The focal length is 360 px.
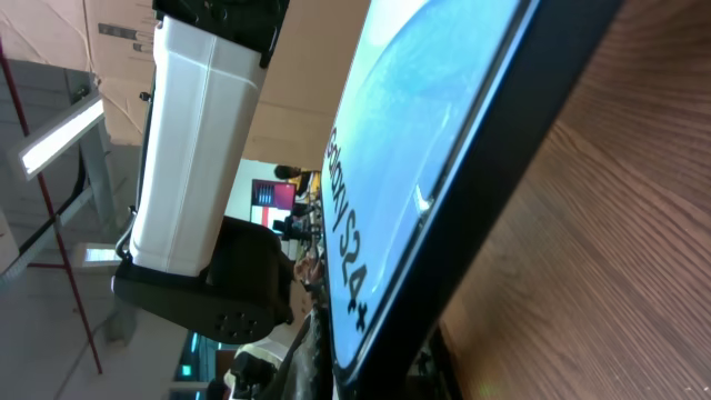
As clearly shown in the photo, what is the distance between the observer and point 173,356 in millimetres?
4315

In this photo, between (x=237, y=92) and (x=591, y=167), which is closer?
(x=237, y=92)

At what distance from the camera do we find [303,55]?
76.4 cm

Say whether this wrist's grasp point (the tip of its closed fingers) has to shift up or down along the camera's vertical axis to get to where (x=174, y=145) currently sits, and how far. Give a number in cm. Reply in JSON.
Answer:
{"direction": "up", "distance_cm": 7.3}

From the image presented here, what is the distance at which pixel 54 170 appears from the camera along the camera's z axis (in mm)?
3562

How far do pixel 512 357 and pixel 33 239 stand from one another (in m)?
4.050

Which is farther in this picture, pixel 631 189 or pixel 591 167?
pixel 591 167

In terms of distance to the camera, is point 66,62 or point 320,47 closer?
point 320,47

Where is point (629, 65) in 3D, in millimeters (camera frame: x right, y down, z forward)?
(235, -113, 302)

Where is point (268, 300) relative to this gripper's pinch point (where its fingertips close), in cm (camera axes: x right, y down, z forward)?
(-8.5, 6.9, 26.9)

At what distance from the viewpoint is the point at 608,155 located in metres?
0.310

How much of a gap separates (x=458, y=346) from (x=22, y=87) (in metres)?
4.420

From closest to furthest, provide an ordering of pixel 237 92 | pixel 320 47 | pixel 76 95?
pixel 237 92 < pixel 320 47 < pixel 76 95

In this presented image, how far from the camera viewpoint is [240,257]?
0.374m

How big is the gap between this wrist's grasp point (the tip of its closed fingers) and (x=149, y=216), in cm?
26.0

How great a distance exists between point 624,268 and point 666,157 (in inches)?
3.51

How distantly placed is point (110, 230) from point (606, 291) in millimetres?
4884

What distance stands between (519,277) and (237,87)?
1.141 feet

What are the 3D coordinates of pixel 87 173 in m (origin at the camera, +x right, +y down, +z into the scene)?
(-2.785, -0.257, 3.752)

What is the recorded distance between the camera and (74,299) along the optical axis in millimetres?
3947

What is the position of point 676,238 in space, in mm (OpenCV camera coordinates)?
(226, 28, 249)

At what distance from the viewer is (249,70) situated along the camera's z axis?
0.234 m

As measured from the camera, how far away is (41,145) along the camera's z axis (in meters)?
2.880

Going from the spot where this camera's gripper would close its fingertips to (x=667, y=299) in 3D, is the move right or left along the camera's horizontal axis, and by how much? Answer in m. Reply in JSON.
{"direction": "right", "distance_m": 0.220}

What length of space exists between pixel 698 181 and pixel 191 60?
1.126 feet

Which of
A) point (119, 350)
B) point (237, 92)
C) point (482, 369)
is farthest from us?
point (119, 350)

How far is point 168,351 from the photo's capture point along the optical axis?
4.329 metres
